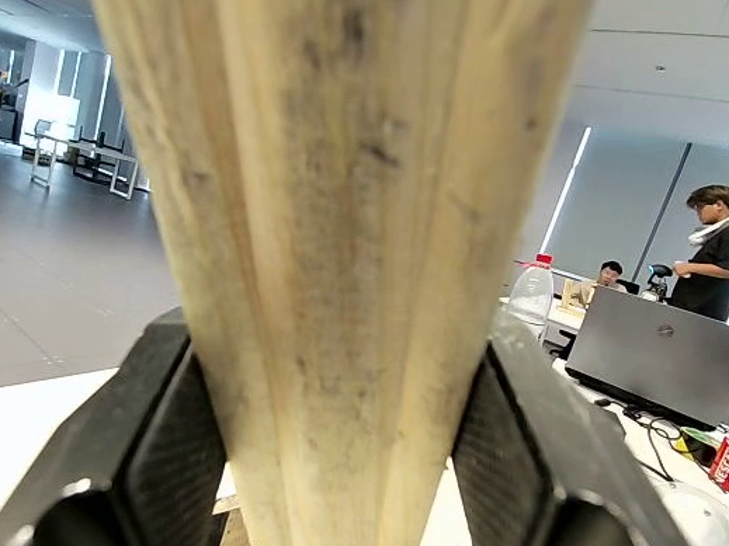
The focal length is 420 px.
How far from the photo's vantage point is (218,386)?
0.223 feet

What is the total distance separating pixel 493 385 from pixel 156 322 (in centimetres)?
5.6

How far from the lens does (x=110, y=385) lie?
0.060 m

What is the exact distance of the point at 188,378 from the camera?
0.065m

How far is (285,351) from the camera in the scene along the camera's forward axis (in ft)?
0.199

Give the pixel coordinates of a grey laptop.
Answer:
[659,357]

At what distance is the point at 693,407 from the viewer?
1.038m

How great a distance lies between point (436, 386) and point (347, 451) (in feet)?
0.064

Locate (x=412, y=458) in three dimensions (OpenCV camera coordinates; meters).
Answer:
(0.008, 0.032, 0.074)

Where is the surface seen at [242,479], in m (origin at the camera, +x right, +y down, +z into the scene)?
(-0.024, 0.040, 0.081)

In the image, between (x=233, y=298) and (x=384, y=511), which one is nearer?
(x=233, y=298)

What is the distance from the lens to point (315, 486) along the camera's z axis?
77 millimetres

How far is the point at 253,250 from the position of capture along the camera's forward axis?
0.177 feet

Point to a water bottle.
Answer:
(528, 309)

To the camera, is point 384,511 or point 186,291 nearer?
point 186,291

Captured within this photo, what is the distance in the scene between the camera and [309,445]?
0.071 metres

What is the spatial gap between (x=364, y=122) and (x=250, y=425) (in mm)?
53

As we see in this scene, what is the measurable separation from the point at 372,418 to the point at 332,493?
0.83 inches

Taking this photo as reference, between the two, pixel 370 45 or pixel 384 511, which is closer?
pixel 370 45
